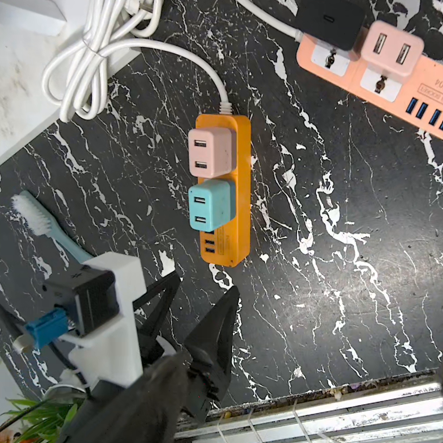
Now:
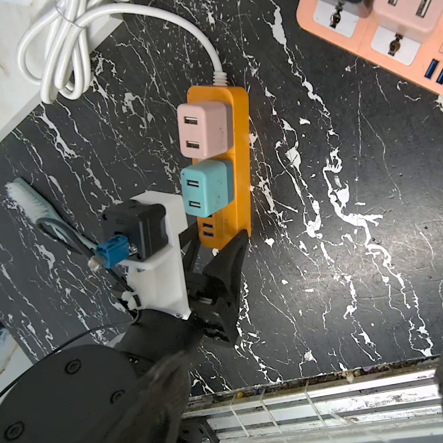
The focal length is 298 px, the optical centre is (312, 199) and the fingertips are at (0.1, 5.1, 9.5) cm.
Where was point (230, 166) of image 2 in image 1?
[233, 185]
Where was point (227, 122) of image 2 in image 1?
[232, 146]
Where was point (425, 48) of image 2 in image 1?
[406, 88]
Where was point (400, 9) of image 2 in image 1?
[383, 56]
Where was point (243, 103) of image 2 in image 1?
[246, 130]
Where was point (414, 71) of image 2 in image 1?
[397, 107]
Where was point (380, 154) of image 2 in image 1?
[368, 178]
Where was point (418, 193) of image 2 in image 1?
[402, 214]
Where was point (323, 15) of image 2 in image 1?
[319, 57]
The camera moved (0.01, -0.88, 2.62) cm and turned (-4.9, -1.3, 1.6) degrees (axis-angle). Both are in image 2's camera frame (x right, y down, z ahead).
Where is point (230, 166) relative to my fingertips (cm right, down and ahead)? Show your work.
Match in image 1: (233, 185)
Lens distortion: small
Corrected for the turn = (233, 185) rotated by (4.9, 1.3, -1.6) degrees = (239, 162)
Disparity in x = 239 − 230 = 9 px, too small to triangulate
Depth by eye ≈ 27.8 cm
Right of the camera ≈ -7.6 cm
Down from the camera ≈ -2.9 cm
From the fingertips = (right, down, depth) − fingertips = (-7.6, -2.9, 27.8) − (0.1, 5.1, 9.5) = (-7.7, -8.0, 18.3) cm
Between the fingers? no
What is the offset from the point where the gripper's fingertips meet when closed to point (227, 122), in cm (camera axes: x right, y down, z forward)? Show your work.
Match in image 1: (232, 146)
Lens distortion: small
Corrected for the turn = (232, 146) rotated by (4.9, 1.3, -1.6) degrees = (236, 122)
Disparity in x = 236 − 227 = 9 px, too small to triangulate
Depth by eye ≈ 26.2 cm
Right of the camera ≈ -7.4 cm
Down from the camera ≈ -6.3 cm
From the fingertips = (right, down, depth) − fingertips = (-7.4, -6.3, 26.2) − (0.1, 5.1, 9.5) = (-7.5, -11.4, 16.7) cm
Between the fingers? no
